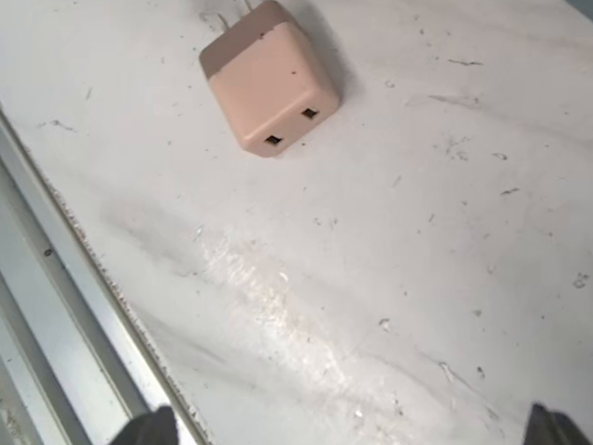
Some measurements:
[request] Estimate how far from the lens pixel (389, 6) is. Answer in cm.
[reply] I'd estimate 23.7 centimetres.
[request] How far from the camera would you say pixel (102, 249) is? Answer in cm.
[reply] Roughly 28.7 centimetres.
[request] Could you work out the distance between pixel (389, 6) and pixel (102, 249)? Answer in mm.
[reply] They're about 165 millimetres apart.
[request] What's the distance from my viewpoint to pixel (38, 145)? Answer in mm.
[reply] 313 millimetres from the camera.
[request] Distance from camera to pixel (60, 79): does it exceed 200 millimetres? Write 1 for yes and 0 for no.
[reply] 1
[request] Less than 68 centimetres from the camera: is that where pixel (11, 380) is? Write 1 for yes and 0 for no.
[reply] 1
